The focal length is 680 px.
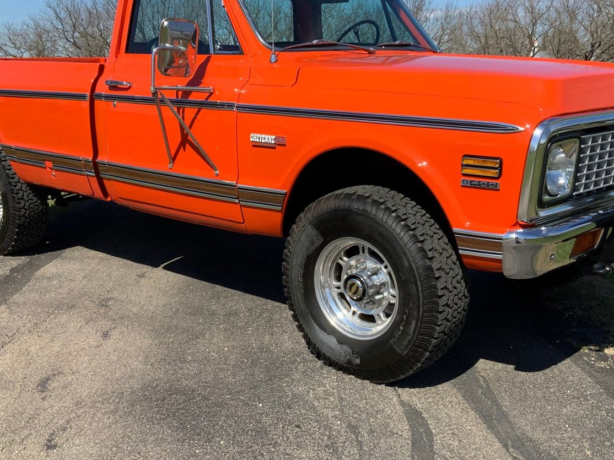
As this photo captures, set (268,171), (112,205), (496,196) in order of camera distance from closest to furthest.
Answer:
(496,196) < (268,171) < (112,205)

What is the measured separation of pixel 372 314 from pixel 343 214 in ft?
1.82

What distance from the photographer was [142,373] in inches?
141

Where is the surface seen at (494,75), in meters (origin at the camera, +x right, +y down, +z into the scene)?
(0.82, -0.68, 2.95)

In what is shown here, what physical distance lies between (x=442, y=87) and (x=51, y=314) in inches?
115

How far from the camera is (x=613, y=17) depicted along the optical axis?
17.1 m

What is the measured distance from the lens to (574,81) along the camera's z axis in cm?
293

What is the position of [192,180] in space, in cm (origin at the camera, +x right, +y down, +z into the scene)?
(-68, -30, 403)

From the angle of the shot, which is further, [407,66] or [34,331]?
[34,331]

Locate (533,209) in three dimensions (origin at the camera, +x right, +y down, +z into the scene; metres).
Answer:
(0.95, -0.09, 2.83)

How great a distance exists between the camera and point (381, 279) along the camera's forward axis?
3388mm

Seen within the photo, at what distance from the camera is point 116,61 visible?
14.6ft

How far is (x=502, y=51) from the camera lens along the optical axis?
25338mm

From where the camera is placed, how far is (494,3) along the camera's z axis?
91.1 feet

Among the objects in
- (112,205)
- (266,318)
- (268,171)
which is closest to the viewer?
(268,171)

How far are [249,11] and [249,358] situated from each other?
198cm

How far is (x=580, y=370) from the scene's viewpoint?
3.61 m

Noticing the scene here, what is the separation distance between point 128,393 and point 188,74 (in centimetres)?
181

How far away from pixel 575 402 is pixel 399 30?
262 centimetres

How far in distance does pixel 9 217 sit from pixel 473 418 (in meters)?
4.00

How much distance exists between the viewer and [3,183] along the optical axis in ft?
17.5

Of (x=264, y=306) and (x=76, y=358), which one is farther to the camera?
(x=264, y=306)

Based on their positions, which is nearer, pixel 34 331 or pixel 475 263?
pixel 475 263
